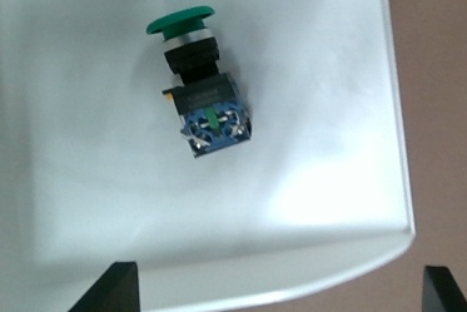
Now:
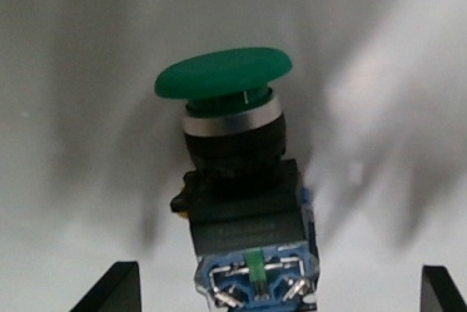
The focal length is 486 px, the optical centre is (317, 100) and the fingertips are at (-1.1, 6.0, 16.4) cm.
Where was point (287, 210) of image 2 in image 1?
[222, 81]
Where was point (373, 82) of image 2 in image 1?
[265, 33]
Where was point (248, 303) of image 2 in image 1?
[212, 142]
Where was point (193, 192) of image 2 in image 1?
[173, 88]
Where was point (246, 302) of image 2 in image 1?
[210, 142]
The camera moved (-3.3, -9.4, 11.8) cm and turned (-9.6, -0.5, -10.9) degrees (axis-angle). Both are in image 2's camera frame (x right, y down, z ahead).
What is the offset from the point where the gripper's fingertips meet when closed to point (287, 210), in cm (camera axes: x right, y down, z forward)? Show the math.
Same point in image 1: (222, 81)
Lens distortion: small
With the camera's turn undone = (222, 81) rotated by (9.6, 0.5, 10.9) degrees = (237, -19)
Disparity in y = -19 - 210 = -229 px
Pixels from centre = -19 - 100 = -119 px
Depth = (focal length * move down - pixels from centre * move ahead) / disparity = (486 * (-9.4) - (-119) * 11.8) / (-229) = (-4568.4 - (-1404.2)) / (-229) = -3164.2 / (-229) = 13.8 cm
Right of the camera = (x - centre x) * depth / focal length = (287 - 317) * 13.8 / 486 = -0.9 cm
Down from the camera = (y - centre y) * depth / focal length = (210 - 100) * 13.8 / 486 = 3.1 cm
From the fingertips = (right, down, depth) - fingertips = (-0.9, 3.1, 13.8) - (-1.1, 6.0, 16.4) = (0.2, -2.9, -2.6) cm
Between the fingers? no
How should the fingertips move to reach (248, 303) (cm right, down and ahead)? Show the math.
Same point in image 1: (212, 142)
Lens distortion: small
With the camera's turn undone = (212, 142) rotated by (9.6, 0.5, 10.9) degrees = (218, 41)
Disparity in y = 41 - 303 = -262 px
Pixels from centre = 41 - 100 = -59 px
Depth = (focal length * move down - pixels from centre * move ahead) / disparity = (486 * (-9.4) - (-59) * 11.8) / (-262) = (-4568.4 - (-696.2)) / (-262) = -3872.2 / (-262) = 14.8 cm
Right of the camera = (x - centre x) * depth / focal length = (248 - 317) * 14.8 / 486 = -2.1 cm
Down from the camera = (y - centre y) * depth / focal length = (303 - 100) * 14.8 / 486 = 6.2 cm
From the fingertips = (right, down, depth) - fingertips = (-2.1, 6.2, 14.8) - (-1.1, 6.0, 16.4) = (-1.0, 0.2, -1.6) cm
Between the fingers? yes
